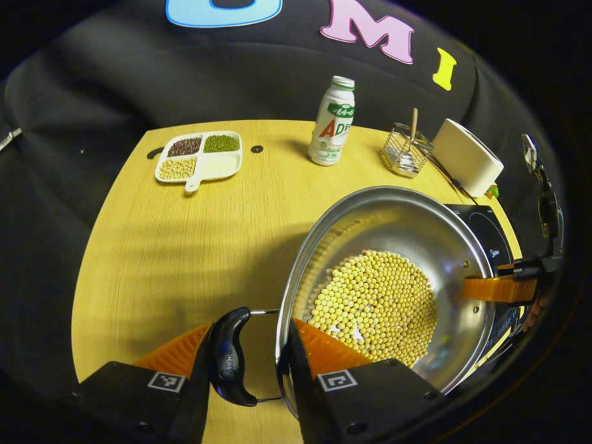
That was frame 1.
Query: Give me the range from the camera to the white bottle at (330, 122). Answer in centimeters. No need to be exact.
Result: Looks like 32cm.
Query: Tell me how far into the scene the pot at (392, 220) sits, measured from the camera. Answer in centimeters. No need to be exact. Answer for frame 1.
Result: 22cm.
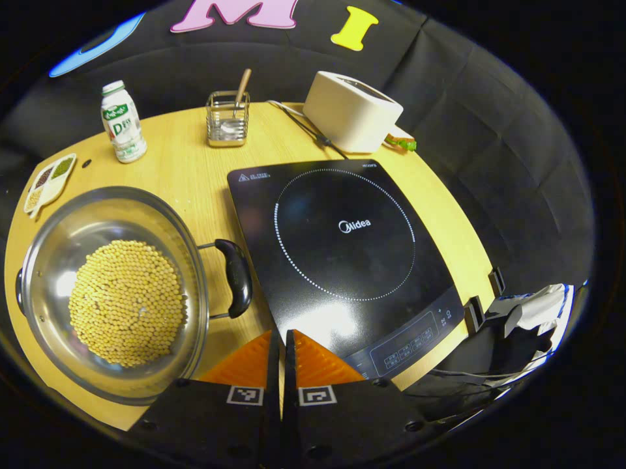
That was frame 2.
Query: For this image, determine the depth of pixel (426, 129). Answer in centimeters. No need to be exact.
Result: Pixel (426, 129) sits about 66cm away.
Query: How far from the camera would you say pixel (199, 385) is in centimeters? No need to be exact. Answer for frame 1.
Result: About 5cm.
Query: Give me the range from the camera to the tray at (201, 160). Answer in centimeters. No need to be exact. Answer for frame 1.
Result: Its depth is about 34cm.
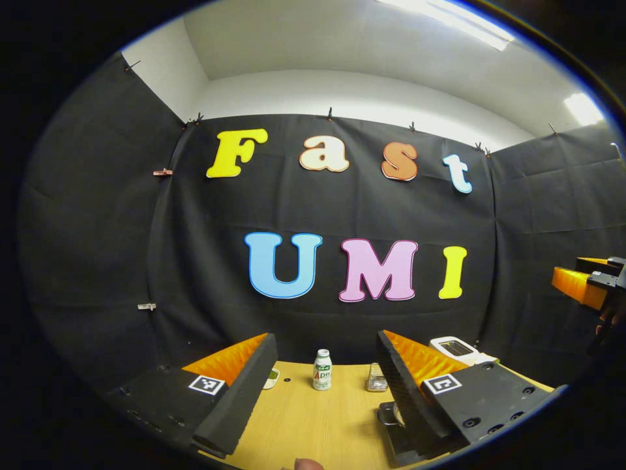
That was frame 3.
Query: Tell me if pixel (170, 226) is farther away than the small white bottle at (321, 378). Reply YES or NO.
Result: YES
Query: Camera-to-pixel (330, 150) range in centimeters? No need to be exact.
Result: Depth: 95cm.
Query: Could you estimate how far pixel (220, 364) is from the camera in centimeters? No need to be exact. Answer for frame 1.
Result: 8cm from the camera.
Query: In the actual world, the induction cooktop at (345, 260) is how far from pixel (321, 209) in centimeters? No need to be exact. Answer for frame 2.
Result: Around 8cm, point to point.
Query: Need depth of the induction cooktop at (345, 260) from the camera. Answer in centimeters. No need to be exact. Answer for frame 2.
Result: Roughly 22cm.
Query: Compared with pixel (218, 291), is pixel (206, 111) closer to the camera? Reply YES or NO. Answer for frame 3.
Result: NO
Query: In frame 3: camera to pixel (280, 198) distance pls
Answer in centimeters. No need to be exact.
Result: Maybe 91cm.
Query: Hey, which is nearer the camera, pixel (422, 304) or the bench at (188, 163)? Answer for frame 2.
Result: The closer one is pixel (422, 304).
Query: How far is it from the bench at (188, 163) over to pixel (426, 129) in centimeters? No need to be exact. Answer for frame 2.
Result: About 86cm apart.
